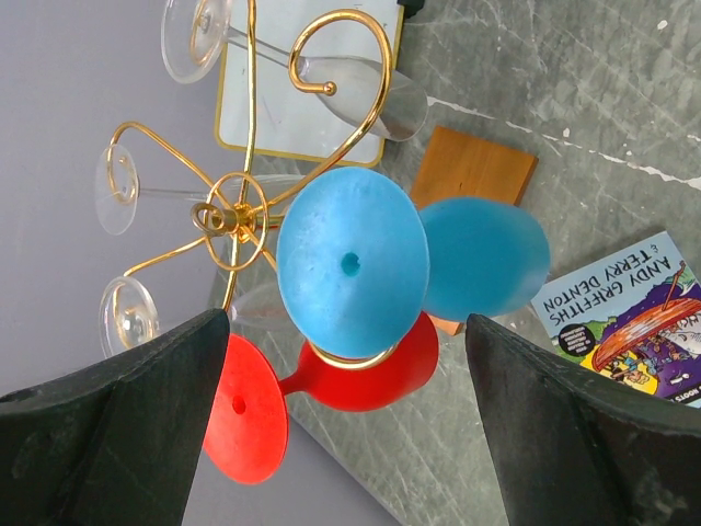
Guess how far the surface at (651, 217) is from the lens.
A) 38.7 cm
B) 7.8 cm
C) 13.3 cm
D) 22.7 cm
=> A) 38.7 cm
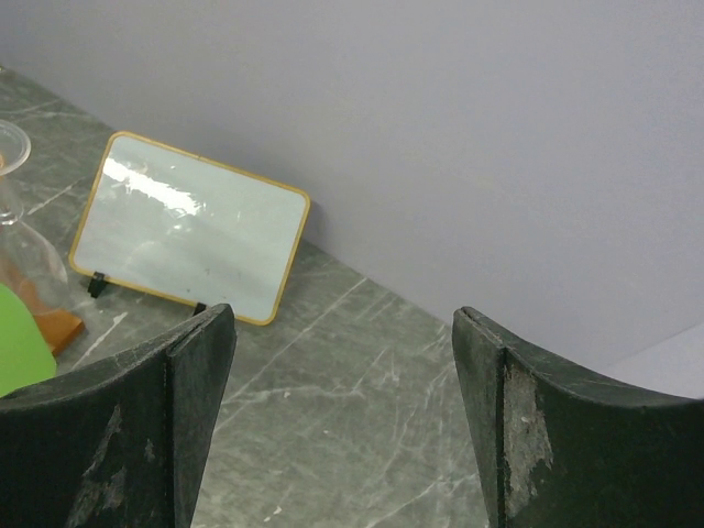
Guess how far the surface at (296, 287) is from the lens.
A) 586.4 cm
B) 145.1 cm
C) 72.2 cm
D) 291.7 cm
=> C) 72.2 cm
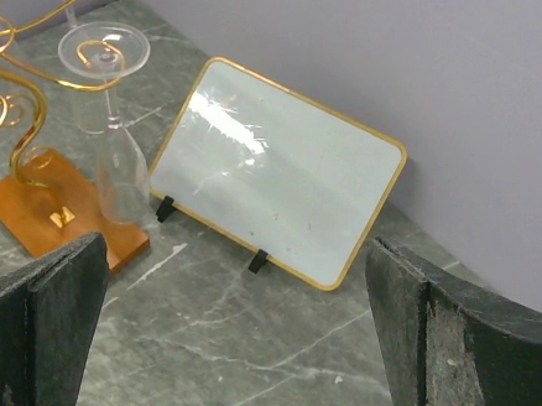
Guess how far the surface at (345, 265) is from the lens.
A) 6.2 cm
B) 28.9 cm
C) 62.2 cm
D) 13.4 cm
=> C) 62.2 cm
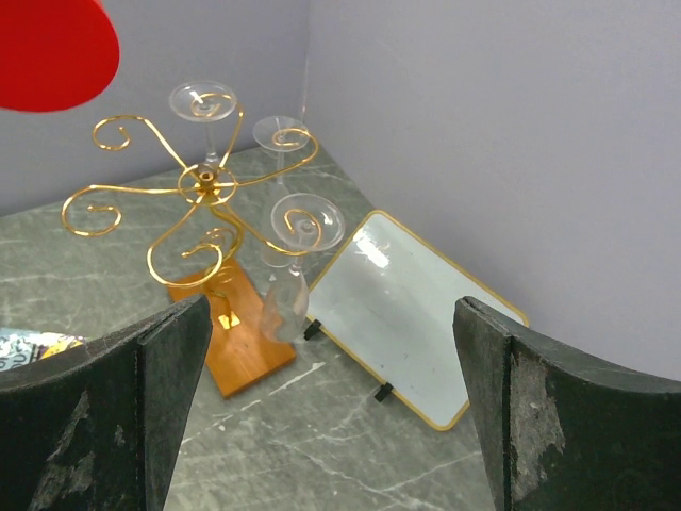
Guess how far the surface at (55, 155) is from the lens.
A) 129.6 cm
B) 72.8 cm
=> B) 72.8 cm
